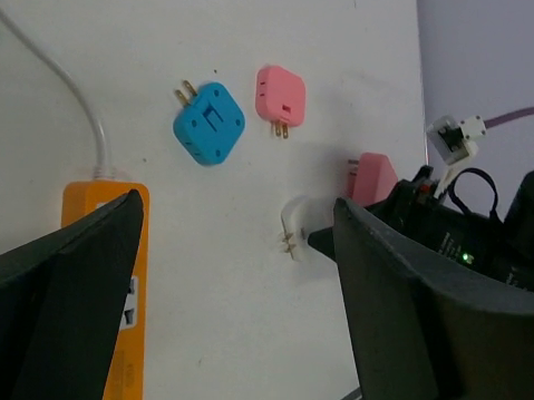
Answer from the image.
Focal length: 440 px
Input: In image coordinates where x increases rightward, what sign, negative or positive, does the horizontal displacement from the blue plug @ (209, 125) to the orange power strip @ (123, 398) have?
Output: negative
Input: For the blue plug @ (209, 125) to have a larger x coordinate than the orange power strip @ (123, 398), which way must the x-axis increase across the image: left or right?
Output: right
